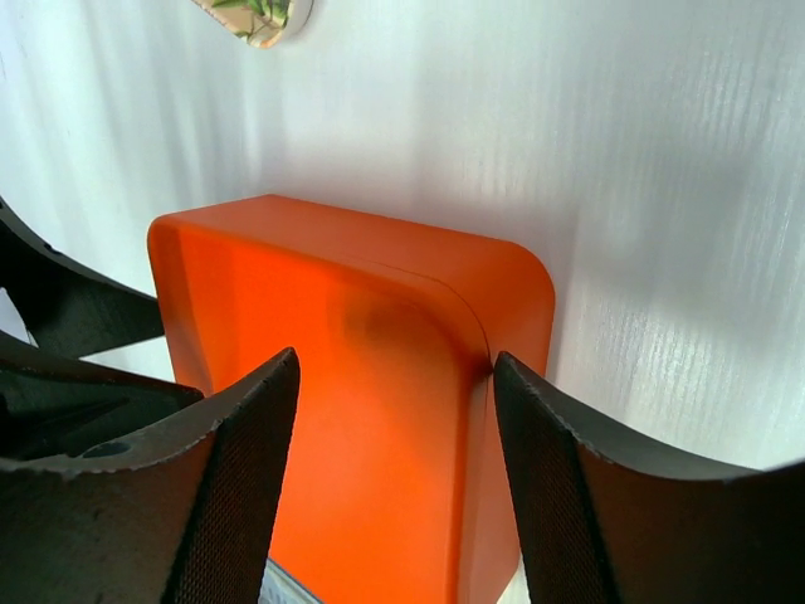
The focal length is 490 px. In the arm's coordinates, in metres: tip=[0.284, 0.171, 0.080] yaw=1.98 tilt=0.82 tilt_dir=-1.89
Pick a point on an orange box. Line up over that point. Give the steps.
Orange box: pixel (398, 313)
Going straight down, the gripper lands at: (402, 356)
Gap right in the image ≈ -0.002 m
Gap up in the image ≈ 0.014 m
Image right, in the arm's axes = (cos(yaw), sin(yaw)) = (cos(1.98), sin(1.98)) = (-0.398, 0.917)
Image up, in the arm's axes = (-sin(yaw), cos(yaw)) = (-0.917, -0.398)
Move = gap right · image right + gap up · image up = -0.002 · (-0.398, 0.917) + 0.014 · (-0.917, -0.398) = (-0.012, -0.007) m
Target = tip + move = (0.284, 0.171) + (-0.012, -0.007) = (0.272, 0.164) m
Length of the move = √((-0.012)² + (-0.007)²) = 0.014 m
Lined up before the move (within 0.02 m)? 0.014 < 0.02, so yes
